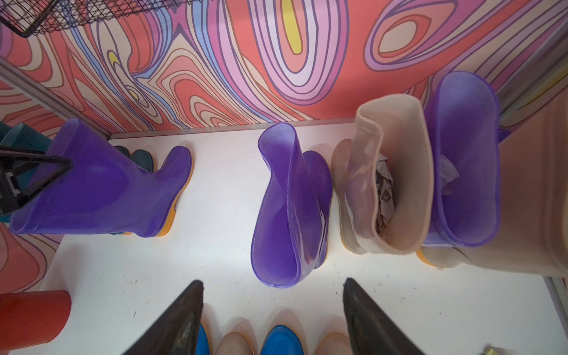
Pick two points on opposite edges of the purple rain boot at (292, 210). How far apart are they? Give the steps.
Real size ≈ 13.8 cm
Edges: (287, 287), (297, 137)
Size in pixels = √((297 − 287)² + (287 − 137)²) = 150 px
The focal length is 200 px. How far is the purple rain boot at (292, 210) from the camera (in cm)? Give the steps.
Distance = focal length × real size ÷ size in pixels = 200 × 13.8 ÷ 150 = 18.4 cm
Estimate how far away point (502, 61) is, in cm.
40.3
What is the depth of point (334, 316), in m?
0.375
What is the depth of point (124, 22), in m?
0.415
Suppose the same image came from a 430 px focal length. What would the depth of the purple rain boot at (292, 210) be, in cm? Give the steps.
Distance = focal length × real size ÷ size in pixels = 430 × 13.8 ÷ 150 = 39.6 cm
